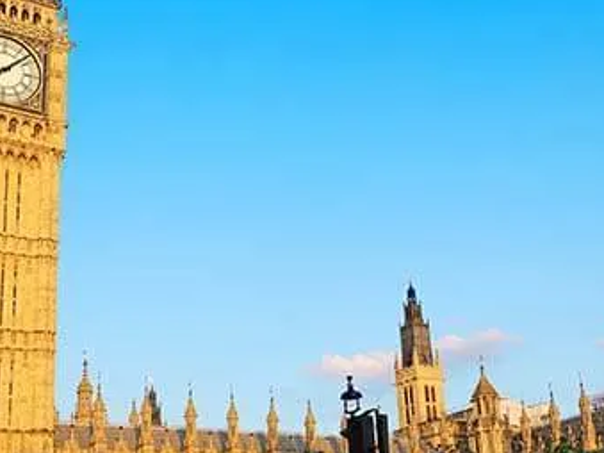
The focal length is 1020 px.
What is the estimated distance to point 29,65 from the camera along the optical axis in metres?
78.4

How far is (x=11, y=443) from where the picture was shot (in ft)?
225

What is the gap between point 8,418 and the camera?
227 feet

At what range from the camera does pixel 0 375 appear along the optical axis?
70502 mm

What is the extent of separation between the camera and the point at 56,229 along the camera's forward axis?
75.8 m

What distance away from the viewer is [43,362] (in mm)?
71583

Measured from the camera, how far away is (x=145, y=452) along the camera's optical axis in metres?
77.0

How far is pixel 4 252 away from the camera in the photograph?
241 ft

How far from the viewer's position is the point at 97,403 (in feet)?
262

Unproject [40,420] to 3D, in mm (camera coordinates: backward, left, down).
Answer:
(-69934, 17568, 13102)

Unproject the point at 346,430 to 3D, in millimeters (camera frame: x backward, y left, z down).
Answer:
(-9797, -436, 1978)

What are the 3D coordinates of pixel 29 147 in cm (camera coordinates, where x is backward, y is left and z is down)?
(-7624, 1970, -569)
